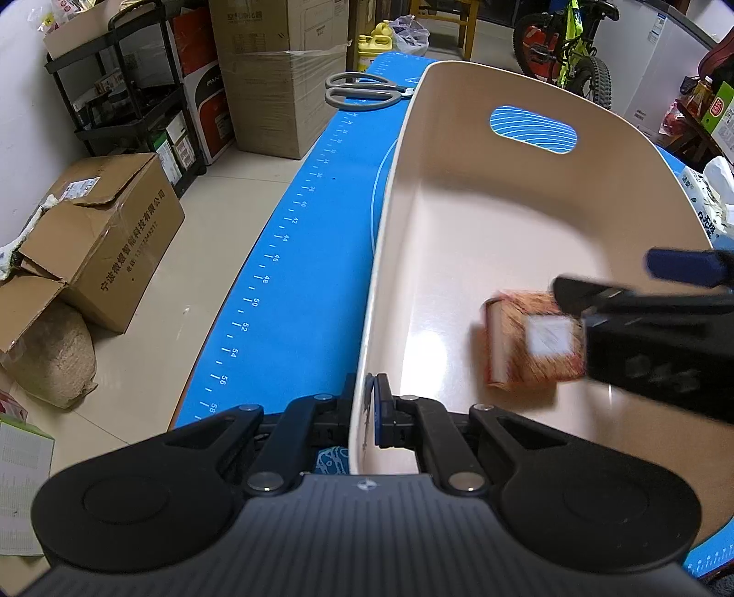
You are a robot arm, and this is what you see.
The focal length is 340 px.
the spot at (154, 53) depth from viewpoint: 23.4 inches
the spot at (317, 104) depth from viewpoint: 35.7 inches
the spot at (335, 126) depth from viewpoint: 13.6 inches
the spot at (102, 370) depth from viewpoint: 24.7 inches
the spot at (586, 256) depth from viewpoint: 10.8 inches
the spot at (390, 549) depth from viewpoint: 1.6 inches
